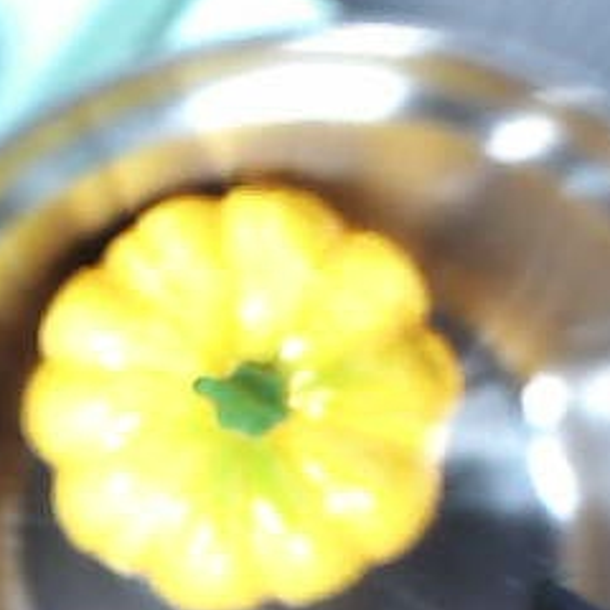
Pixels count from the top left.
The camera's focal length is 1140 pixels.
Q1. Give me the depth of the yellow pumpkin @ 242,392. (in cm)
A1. 18.8 centimeters.

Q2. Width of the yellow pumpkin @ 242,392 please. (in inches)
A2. Approximately 2.8 inches.

